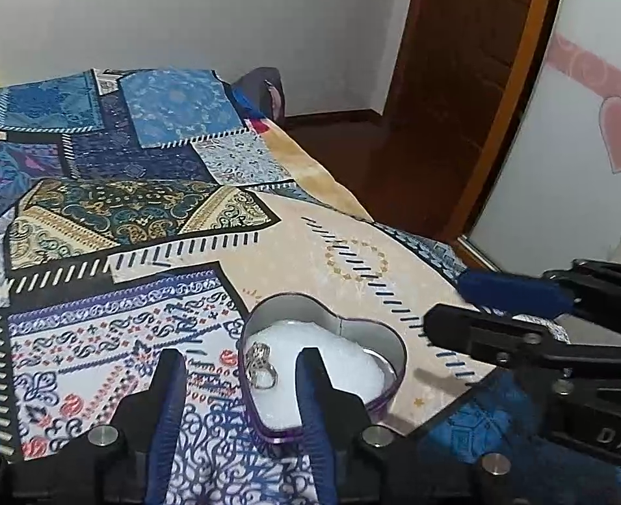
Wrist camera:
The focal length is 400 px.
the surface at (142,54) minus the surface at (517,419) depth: 1017 mm.
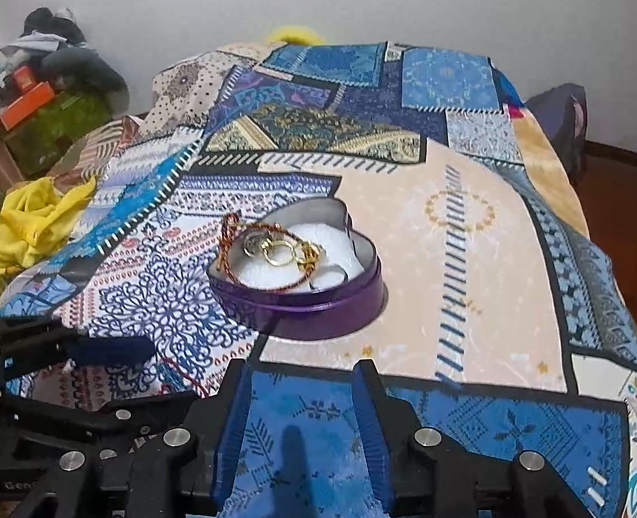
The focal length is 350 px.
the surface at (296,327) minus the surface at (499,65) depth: -988 mm.
